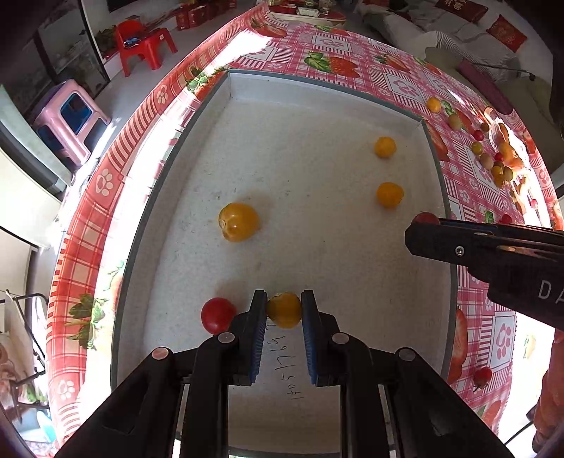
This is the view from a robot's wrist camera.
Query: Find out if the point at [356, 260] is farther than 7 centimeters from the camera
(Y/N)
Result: Y
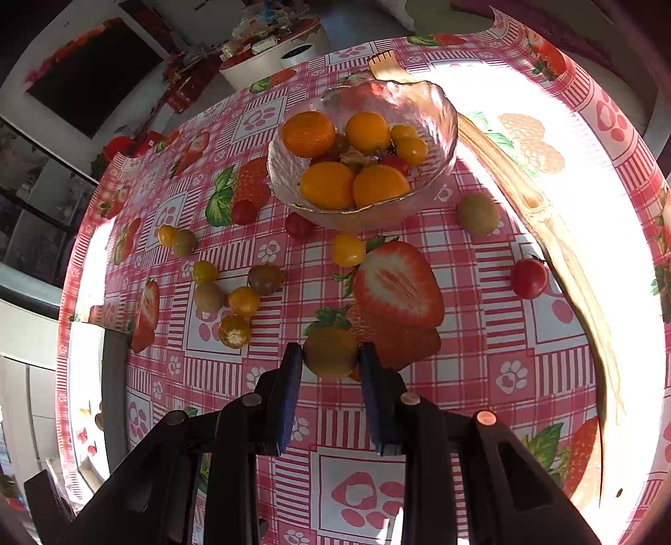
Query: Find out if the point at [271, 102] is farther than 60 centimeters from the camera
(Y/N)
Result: N
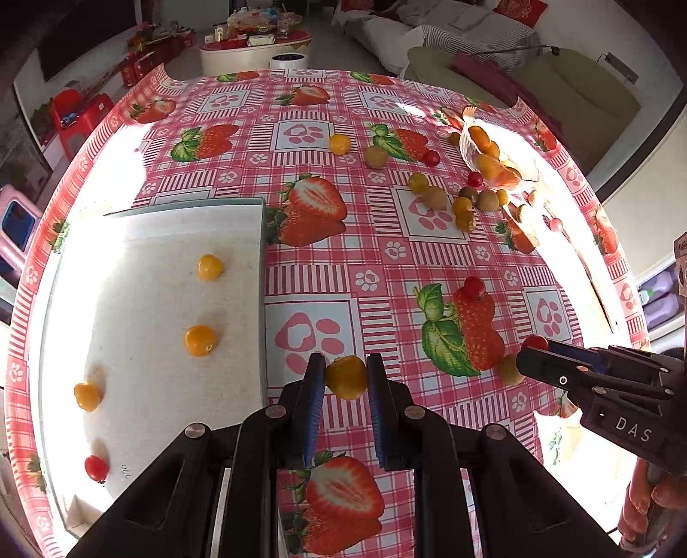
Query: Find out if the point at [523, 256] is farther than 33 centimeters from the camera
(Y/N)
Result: N
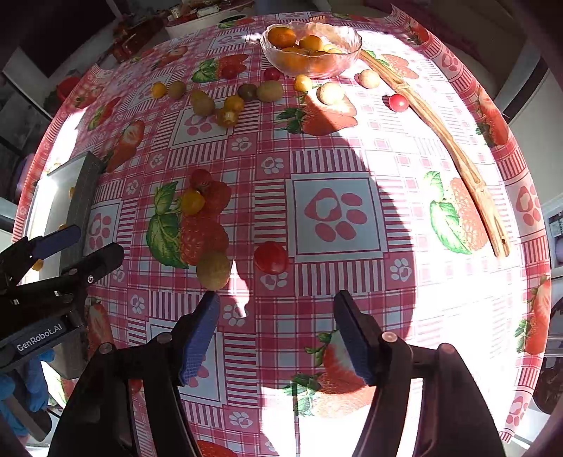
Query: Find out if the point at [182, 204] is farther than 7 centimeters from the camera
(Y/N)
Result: Y
